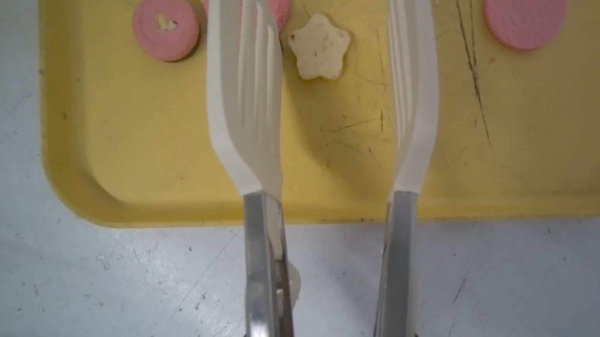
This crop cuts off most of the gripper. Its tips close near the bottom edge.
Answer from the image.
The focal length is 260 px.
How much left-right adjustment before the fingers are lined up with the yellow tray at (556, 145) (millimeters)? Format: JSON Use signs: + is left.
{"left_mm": -123}

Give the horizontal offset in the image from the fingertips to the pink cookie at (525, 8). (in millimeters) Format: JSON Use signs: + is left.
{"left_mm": -102}

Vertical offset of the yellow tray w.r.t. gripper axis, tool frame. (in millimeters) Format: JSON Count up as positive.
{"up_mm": 44}

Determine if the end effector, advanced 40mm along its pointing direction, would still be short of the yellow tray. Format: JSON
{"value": true}

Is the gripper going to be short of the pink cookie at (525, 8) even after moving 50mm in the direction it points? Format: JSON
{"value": true}

